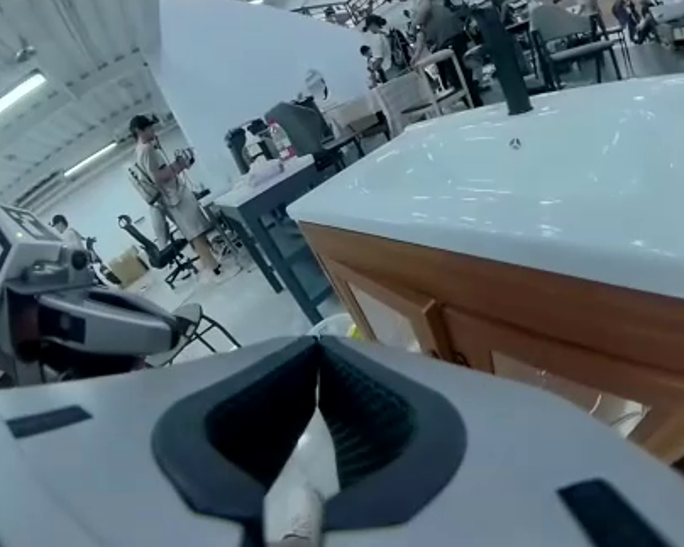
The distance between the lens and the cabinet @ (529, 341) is 20.2 centimeters.
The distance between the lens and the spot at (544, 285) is 15.7 centimeters.
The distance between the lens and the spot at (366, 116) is 186.9 centimeters.
